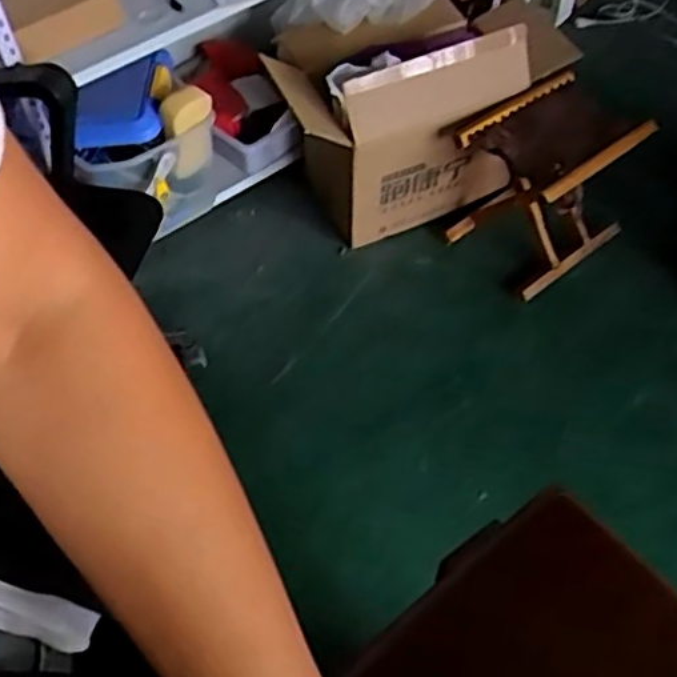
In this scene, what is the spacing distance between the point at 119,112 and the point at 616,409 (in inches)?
45.86

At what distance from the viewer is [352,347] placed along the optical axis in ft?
5.367

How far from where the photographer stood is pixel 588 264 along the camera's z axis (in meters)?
1.876

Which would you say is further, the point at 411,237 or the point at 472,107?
the point at 411,237

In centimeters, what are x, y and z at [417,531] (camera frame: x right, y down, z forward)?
(13.9, 33.9, 139.9)

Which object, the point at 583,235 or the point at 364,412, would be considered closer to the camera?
the point at 364,412

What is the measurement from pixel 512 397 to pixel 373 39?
825mm

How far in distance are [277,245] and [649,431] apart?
0.904 metres

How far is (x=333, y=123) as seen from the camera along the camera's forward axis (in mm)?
1535

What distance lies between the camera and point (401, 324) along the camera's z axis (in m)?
1.694

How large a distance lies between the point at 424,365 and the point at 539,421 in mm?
256

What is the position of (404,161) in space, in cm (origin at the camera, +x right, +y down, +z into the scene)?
(13.8, -37.1, 166.7)

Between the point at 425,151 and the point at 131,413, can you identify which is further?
the point at 425,151

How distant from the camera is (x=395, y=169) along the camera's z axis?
66.03 inches

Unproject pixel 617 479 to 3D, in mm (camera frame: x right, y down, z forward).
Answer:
(551, 278, 1577)

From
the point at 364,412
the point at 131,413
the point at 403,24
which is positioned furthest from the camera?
the point at 403,24

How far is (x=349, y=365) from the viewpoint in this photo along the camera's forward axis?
1.603 metres

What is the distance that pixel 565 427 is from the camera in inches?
63.97

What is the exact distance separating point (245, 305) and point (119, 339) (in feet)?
4.521

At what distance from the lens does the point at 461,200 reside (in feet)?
6.405

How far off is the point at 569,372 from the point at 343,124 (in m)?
0.718

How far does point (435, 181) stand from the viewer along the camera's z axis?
1749 millimetres

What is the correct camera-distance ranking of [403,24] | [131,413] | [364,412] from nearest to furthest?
1. [131,413]
2. [364,412]
3. [403,24]
